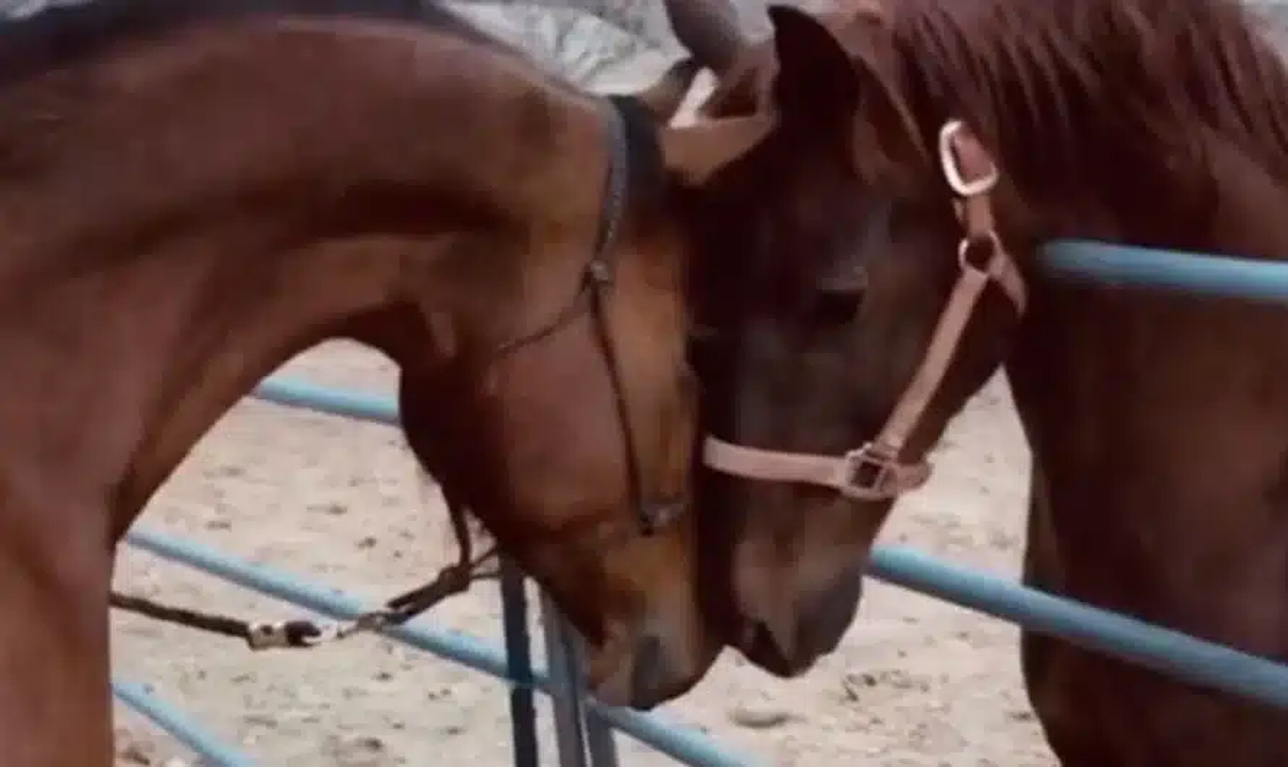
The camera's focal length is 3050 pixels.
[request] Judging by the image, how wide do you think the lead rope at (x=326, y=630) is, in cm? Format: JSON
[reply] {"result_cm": 2.0}
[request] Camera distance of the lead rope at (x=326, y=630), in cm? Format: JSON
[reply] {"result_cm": 306.8}
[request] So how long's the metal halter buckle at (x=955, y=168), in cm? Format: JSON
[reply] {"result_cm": 7.0}
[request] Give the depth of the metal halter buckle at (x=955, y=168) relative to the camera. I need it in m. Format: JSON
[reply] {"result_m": 2.825}
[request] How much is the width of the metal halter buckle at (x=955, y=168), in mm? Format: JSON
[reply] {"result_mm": 49}
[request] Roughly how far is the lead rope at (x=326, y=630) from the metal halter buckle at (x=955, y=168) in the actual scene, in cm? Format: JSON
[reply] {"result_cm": 79.4}
